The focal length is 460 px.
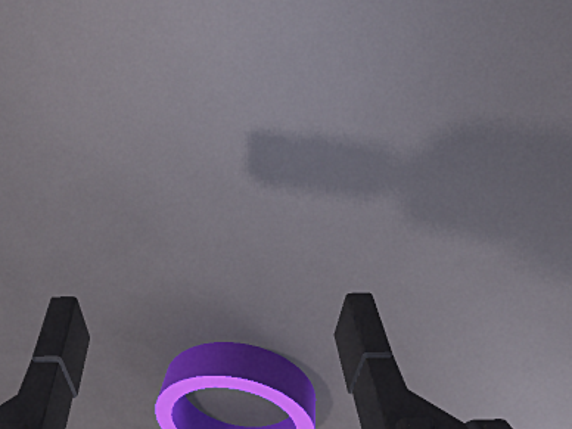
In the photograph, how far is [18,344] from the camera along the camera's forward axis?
271 mm

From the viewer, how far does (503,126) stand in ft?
0.593

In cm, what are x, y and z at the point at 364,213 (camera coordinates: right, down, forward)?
(3.2, 0.1, 20.3)

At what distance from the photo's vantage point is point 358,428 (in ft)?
0.948

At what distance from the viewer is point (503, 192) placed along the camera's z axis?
0.195 metres

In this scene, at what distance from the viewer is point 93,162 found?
0.642 ft

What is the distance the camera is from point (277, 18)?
163 mm

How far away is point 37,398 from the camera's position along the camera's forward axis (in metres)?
0.085

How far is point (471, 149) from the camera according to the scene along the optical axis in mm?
186

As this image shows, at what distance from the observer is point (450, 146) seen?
7.31 inches
